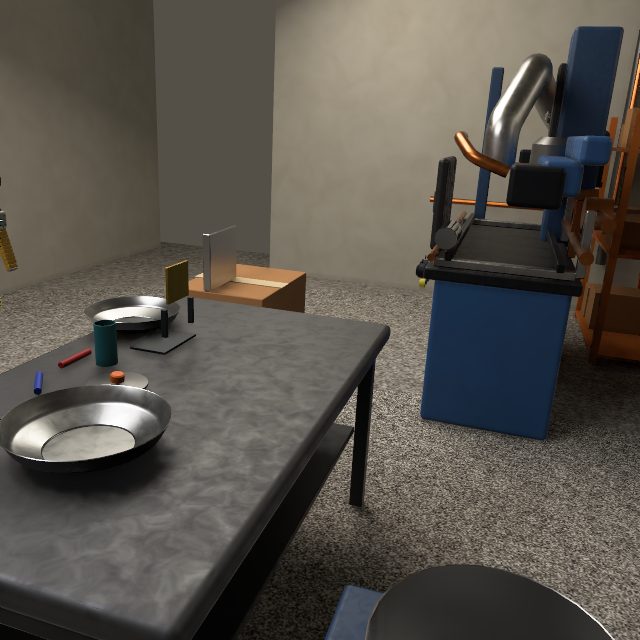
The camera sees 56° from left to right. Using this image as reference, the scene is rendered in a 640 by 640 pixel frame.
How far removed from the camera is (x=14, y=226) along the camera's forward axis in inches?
225.18

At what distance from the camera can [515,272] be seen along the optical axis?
10.601 ft

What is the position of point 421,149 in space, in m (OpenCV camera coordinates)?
(1.040, -1.747, 6.202)

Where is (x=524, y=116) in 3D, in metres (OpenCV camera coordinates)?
(1.213, -1.207, 3.590)

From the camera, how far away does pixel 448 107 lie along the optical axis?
6.014 meters

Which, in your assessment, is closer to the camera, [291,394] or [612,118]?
[291,394]

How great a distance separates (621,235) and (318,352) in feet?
10.417

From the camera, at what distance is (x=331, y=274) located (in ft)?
22.543

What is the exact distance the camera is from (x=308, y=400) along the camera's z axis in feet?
5.951

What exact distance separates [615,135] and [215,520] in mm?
5720

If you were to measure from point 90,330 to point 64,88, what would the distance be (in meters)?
2.821

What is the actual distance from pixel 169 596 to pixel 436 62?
591.0 cm

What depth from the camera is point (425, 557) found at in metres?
2.443

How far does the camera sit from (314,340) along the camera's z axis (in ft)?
7.641

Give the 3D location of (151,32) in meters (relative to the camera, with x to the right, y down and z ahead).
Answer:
(-2.046, -3.490, 7.347)

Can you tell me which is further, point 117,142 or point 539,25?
point 117,142

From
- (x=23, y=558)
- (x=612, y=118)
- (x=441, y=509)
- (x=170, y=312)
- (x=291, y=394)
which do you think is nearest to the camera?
(x=23, y=558)

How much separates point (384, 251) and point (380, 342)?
14.215 ft

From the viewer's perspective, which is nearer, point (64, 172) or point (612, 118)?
point (612, 118)

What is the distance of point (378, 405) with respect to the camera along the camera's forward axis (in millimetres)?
3776

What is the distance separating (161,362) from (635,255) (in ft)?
12.337

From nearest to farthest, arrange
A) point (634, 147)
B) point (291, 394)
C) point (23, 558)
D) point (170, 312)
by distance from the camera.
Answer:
point (23, 558)
point (291, 394)
point (170, 312)
point (634, 147)

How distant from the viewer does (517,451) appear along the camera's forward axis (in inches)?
130.24
